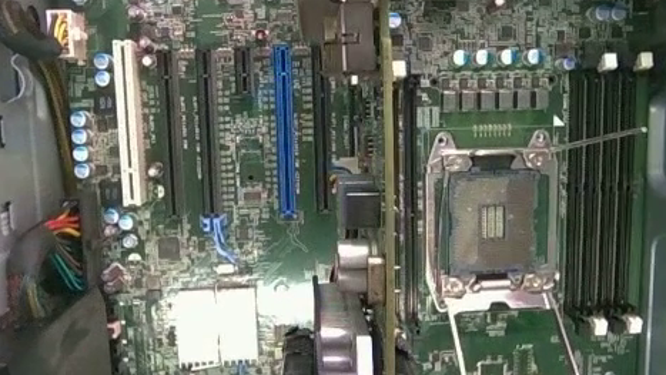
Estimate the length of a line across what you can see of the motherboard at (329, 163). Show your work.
Real size ≈ 31.5 cm
Edges: (75, 155), (642, 173)
Size in the image = √((642 − 75)² + (173 − 155)²) = 567 px
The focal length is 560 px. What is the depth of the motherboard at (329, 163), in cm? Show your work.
Depth = focal length × real size ÷ size in the image = 560 × 31.5 ÷ 567 = 31.1 cm
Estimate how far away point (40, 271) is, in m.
0.247
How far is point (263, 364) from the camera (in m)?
0.319
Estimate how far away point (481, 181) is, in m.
0.313
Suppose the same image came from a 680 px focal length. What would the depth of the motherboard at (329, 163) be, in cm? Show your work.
Depth = focal length × real size ÷ size in the image = 680 × 31.5 ÷ 567 = 37.8 cm
